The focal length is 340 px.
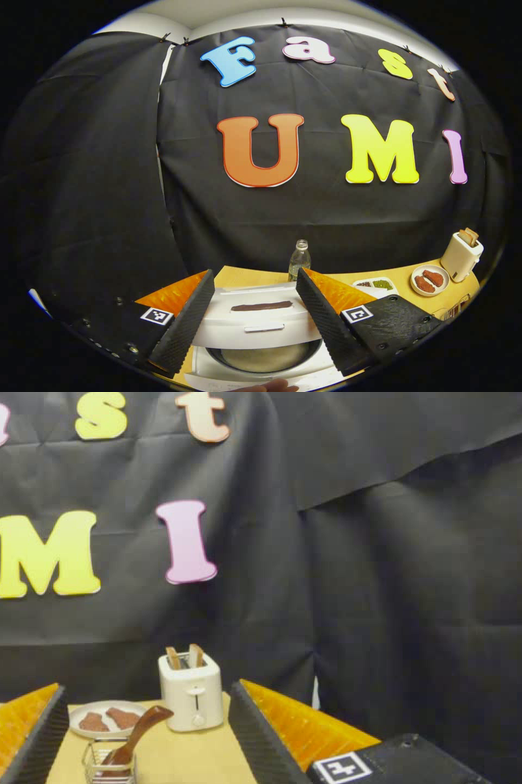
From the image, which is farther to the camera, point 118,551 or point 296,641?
point 296,641

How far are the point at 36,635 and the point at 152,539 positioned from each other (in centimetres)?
51.1

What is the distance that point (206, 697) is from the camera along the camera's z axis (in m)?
0.664

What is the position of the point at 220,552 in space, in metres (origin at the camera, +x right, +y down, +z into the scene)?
(-0.133, -0.133, 1.095)

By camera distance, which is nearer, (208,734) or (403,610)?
(208,734)

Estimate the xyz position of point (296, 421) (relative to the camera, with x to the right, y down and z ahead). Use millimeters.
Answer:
(191, -698, 1117)

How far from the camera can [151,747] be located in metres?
0.578

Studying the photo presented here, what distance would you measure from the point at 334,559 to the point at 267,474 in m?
0.438

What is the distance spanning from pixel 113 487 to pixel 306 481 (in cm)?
68.7

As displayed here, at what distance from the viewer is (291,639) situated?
3.909 feet

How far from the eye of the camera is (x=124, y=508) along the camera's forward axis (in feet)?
3.198

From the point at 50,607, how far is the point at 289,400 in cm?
123.9

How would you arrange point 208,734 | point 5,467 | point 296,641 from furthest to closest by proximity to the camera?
1. point 296,641
2. point 5,467
3. point 208,734

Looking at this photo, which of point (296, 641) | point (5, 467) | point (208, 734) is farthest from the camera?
point (296, 641)

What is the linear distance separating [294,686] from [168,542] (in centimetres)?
76.1

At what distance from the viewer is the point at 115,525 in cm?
96.1

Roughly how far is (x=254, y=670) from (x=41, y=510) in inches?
37.76

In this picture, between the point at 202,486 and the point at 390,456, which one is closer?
the point at 390,456

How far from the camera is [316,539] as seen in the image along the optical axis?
115.5 cm

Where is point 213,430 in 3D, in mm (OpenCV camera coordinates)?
(-140, -670, 1112)

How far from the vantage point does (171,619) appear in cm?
101.4

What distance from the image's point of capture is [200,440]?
1.087 metres

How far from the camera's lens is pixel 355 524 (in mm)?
994
